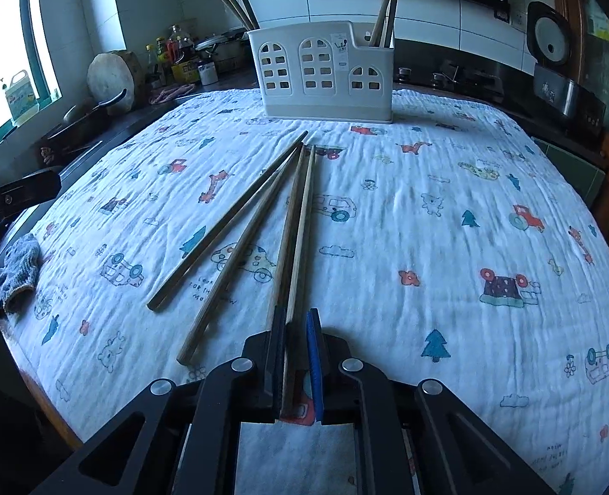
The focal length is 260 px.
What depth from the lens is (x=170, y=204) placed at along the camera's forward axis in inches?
8.75

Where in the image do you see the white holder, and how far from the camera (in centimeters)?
[323,76], 28.5 centimeters

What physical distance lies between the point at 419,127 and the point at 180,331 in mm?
348

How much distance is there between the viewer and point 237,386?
6.9cm

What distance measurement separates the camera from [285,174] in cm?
22.8

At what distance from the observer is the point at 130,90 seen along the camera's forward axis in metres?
0.650

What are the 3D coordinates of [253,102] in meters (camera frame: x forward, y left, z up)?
(0.440, 0.095, 0.280)

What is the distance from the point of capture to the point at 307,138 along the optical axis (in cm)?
28.4

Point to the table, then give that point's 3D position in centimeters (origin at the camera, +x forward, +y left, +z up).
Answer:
(441, 233), at (16.6, -9.7, 1.0)

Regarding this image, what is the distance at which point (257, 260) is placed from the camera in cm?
16.3

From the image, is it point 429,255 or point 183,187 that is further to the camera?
point 183,187

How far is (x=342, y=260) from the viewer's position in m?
0.158

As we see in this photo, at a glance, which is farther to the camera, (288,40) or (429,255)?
(288,40)

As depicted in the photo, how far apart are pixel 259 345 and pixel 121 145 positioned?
518mm

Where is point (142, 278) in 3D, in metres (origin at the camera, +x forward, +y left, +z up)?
(0.163, 0.118, -0.022)

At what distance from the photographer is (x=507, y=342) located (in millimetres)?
106

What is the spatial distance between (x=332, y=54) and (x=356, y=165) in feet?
0.539

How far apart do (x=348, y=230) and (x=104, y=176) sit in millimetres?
375

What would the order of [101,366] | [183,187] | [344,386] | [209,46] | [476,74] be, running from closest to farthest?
[344,386], [101,366], [183,187], [476,74], [209,46]
